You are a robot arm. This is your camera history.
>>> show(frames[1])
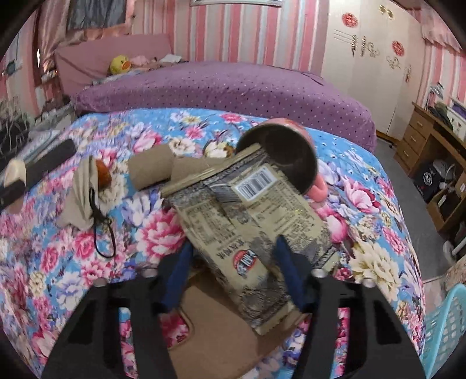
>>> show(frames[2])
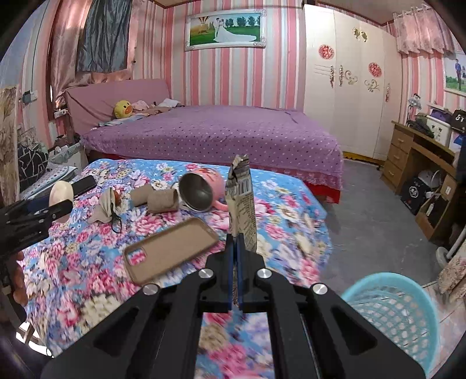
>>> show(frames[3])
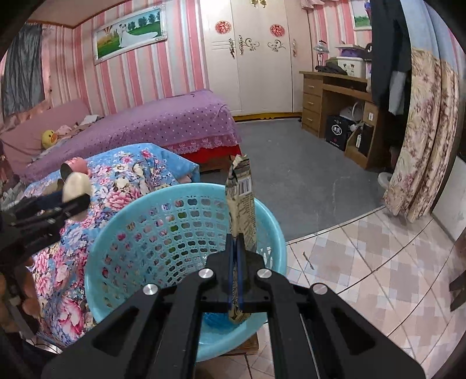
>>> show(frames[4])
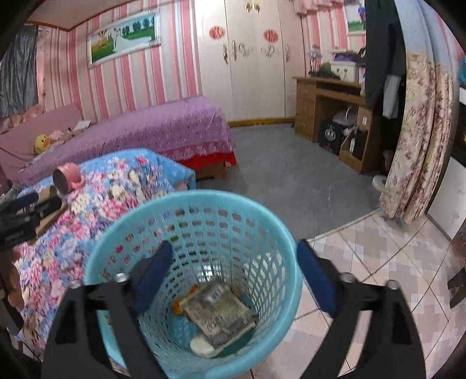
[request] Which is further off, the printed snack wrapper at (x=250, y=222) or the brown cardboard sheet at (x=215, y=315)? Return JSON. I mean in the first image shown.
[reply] {"answer": "printed snack wrapper"}
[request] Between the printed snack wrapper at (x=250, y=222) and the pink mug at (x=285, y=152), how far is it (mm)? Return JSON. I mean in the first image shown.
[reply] {"answer_mm": 69}
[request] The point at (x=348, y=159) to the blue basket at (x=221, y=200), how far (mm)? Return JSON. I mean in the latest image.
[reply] {"answer_mm": 1517}
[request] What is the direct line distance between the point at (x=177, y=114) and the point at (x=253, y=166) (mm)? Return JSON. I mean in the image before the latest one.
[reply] {"answer_mm": 666}
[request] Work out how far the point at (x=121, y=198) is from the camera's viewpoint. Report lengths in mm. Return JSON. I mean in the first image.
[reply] {"answer_mm": 168}
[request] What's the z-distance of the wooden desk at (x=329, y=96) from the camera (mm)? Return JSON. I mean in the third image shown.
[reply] {"answer_mm": 1471}
